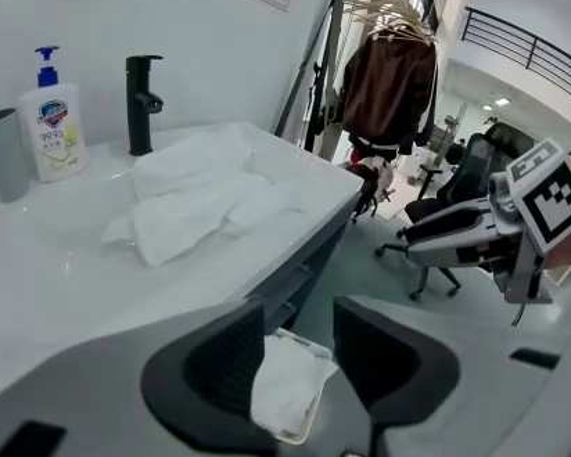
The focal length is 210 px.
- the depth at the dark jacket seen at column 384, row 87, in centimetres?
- ~97.7 centimetres
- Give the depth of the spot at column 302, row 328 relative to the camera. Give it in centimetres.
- ~100.5 centimetres
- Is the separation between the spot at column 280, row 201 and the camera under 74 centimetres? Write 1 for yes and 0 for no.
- 1
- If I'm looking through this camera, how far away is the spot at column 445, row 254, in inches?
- ~7.1 inches
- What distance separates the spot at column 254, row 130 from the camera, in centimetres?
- ~55.7 centimetres
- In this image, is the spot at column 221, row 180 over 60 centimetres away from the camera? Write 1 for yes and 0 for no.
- 0
